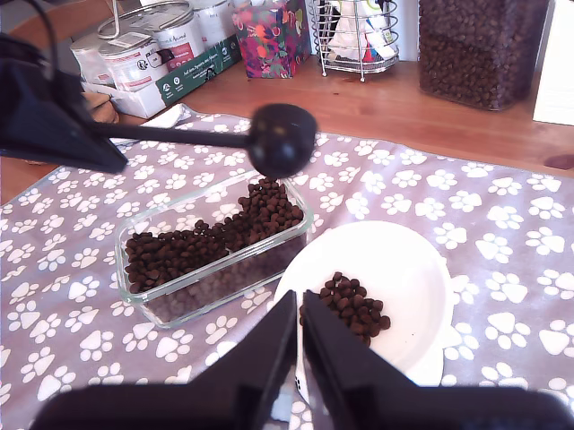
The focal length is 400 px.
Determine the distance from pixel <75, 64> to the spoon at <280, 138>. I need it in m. The 3D distance between pixel <75, 64> and the spoon at <280, 138> comes to 0.721 metres.
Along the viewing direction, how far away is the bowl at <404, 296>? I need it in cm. Relative to the camera, the bowl at <404, 296> sits at a depth of 29.7 centimetres.
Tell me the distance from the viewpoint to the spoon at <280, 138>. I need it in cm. The estimated depth of the spoon at <280, 138> from the camera is 22.8 centimetres.
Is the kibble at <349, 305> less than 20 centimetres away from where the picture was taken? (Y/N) N.
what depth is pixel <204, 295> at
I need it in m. The range from the camera to pixel <204, 295> is 0.369 metres.
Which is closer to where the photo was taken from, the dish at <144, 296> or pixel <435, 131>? Looking at the dish at <144, 296> and pixel <435, 131>, the camera sits closer to the dish at <144, 296>.
